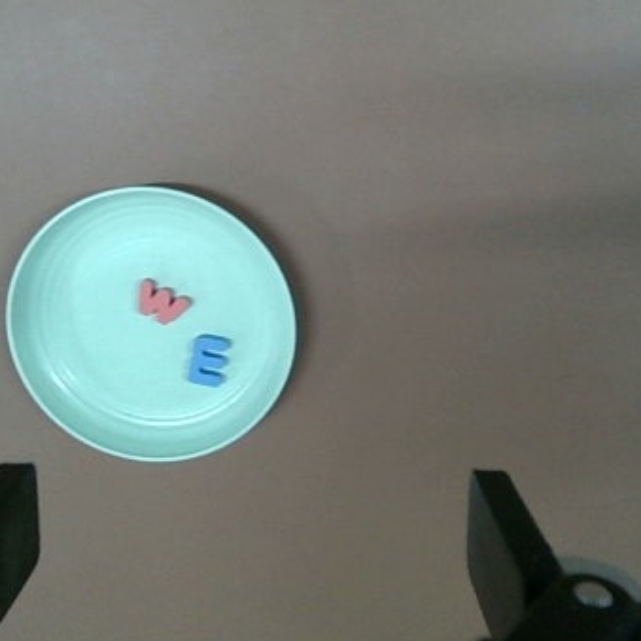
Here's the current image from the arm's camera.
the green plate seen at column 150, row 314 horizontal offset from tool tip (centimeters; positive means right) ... -9.7
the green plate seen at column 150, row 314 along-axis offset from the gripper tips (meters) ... 0.354
